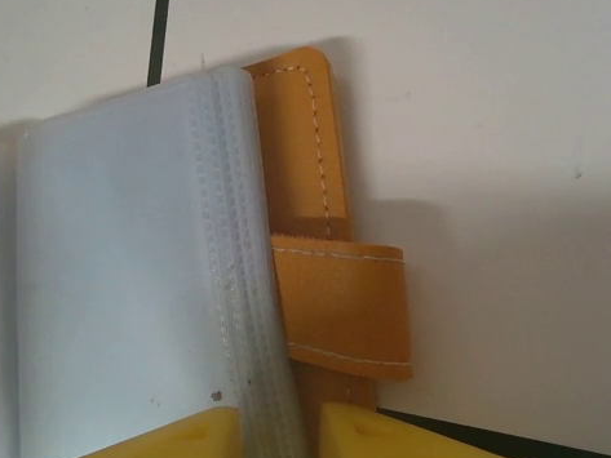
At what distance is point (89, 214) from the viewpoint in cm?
10.2

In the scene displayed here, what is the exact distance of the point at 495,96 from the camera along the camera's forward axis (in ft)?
0.300

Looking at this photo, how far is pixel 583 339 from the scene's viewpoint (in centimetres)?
8.3

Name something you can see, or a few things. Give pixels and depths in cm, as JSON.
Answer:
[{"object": "orange strap", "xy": [341, 303], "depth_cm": 8.4}]

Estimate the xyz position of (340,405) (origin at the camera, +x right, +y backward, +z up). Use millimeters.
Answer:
(6, -87, -30)

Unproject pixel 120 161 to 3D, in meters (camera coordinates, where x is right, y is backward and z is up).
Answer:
(-0.037, -0.099, 0.013)

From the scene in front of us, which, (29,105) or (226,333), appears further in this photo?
(29,105)

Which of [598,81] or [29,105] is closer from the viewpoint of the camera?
[598,81]

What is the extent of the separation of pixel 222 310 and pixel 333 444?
2.9cm

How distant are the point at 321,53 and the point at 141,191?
0.140 feet

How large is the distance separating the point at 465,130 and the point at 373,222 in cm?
2.3

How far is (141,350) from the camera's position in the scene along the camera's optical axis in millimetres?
96

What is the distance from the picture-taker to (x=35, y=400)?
10.6 centimetres

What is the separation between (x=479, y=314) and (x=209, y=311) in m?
0.047

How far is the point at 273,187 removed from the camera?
0.313 ft

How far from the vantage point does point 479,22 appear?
3.69 inches

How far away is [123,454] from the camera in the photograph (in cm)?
6.9
